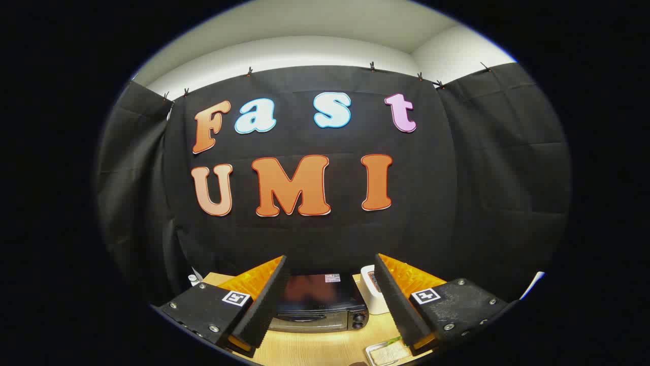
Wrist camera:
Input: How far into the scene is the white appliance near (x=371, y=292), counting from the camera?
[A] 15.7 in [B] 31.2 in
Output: [A] 15.7 in
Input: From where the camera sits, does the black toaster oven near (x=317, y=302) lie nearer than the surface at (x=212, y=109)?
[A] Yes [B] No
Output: [A] Yes
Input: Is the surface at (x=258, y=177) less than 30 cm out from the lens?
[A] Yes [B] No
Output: [B] No
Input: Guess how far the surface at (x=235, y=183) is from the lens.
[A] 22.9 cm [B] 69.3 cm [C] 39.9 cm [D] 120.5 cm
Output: [B] 69.3 cm
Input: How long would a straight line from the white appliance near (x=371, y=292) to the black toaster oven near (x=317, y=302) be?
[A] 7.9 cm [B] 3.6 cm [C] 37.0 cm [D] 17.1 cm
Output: [D] 17.1 cm
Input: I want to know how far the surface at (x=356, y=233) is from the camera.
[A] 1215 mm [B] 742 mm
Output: [B] 742 mm
